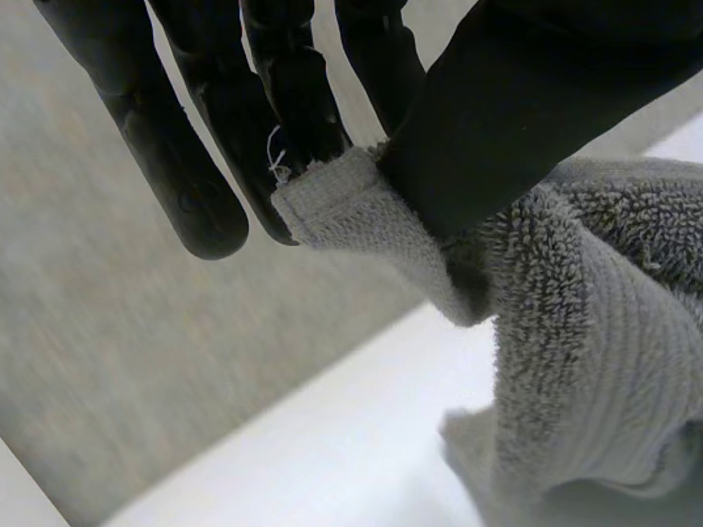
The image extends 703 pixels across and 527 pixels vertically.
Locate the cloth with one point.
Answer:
(625,313)

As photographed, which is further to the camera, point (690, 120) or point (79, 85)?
point (690, 120)

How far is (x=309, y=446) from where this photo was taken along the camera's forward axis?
539 millimetres

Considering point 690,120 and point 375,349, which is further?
point 690,120

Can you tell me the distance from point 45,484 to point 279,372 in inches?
12.37

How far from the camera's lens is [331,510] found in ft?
1.368

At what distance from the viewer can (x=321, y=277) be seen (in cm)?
70.7

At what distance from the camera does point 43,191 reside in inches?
24.35

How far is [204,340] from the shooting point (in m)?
0.675

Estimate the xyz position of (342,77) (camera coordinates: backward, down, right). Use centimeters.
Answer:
(-69.7, -25.5, -1.3)

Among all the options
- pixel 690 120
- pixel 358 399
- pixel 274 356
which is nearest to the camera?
pixel 358 399

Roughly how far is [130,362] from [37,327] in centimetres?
11.7

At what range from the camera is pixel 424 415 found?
468mm

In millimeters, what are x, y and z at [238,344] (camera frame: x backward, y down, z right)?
(-686, 108, -150)

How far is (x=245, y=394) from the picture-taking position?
0.692 metres

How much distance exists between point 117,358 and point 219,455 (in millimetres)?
178

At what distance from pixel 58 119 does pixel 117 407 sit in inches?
14.37

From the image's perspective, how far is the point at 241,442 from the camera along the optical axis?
2.130 ft
